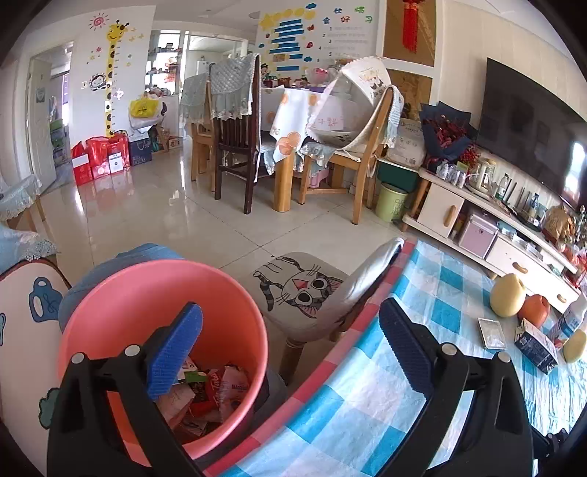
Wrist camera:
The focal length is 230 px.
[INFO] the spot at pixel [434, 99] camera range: 43.5 inches
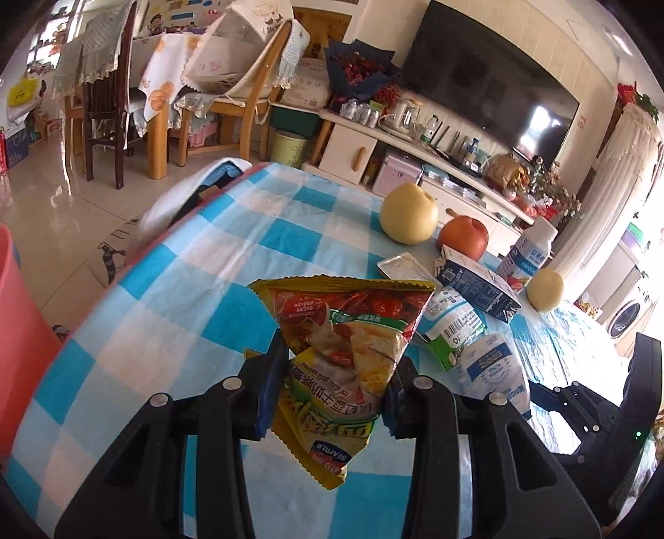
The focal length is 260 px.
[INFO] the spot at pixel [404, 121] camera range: 45.8 inches
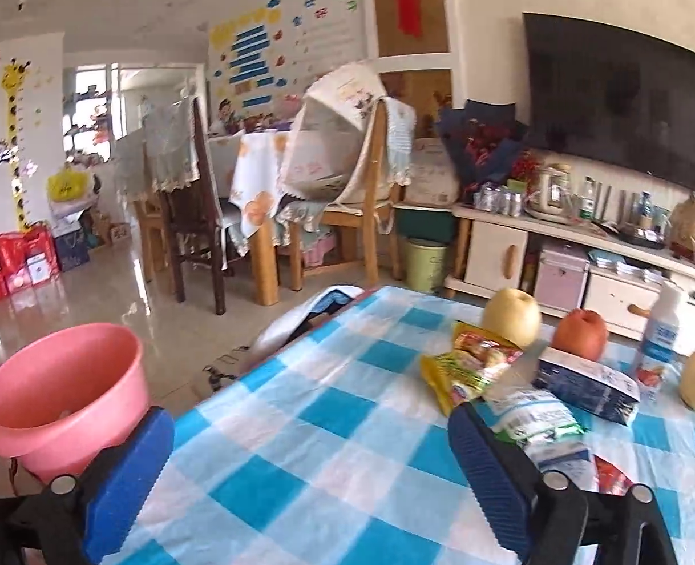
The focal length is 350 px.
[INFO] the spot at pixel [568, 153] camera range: 51.0 inches
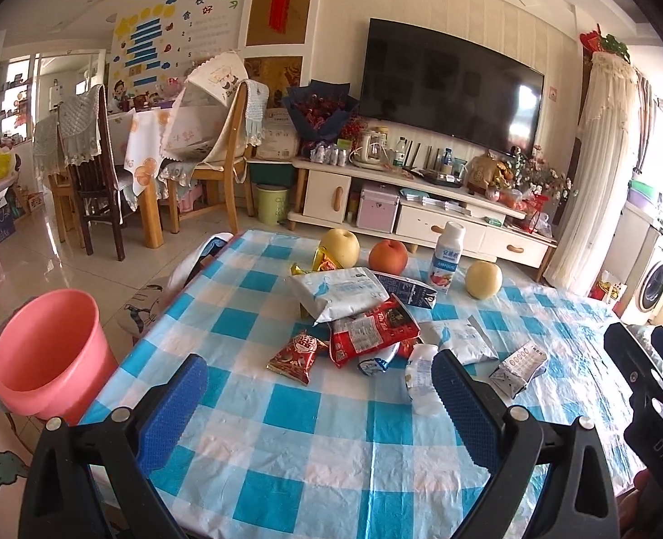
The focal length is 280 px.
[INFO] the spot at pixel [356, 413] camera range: 11.1 inches
